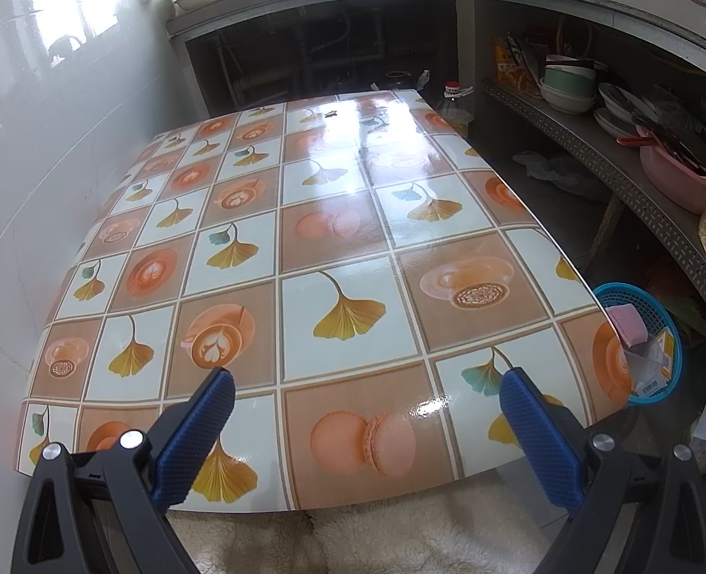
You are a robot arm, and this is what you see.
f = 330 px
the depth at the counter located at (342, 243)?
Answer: 28.4 centimetres from the camera.
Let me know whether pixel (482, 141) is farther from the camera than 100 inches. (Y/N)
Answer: N
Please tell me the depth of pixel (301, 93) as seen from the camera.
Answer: Looks like 139.5 centimetres.
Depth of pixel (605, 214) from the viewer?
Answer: The depth is 60.5 centimetres.
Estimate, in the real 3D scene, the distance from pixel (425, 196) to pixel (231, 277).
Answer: That's roughly 20.1 centimetres.
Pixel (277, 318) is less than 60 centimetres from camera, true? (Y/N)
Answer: Y
